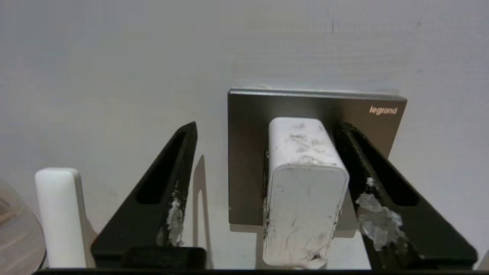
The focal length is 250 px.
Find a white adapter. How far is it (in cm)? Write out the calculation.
Location: (306, 191)
Opposite edges: (266, 190), (345, 195)
Span in the image = √((345 − 266)² + (195 − 190)²) = 79 px
True span ≈ 3.0 cm
Depth = focal length × true span ÷ span in the image = 250 × 3.0 ÷ 79 = 9.5 cm
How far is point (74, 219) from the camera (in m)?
0.09
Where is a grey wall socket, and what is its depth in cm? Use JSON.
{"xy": [248, 153], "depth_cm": 14.1}
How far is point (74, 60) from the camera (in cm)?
13.1
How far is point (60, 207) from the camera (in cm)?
9.0
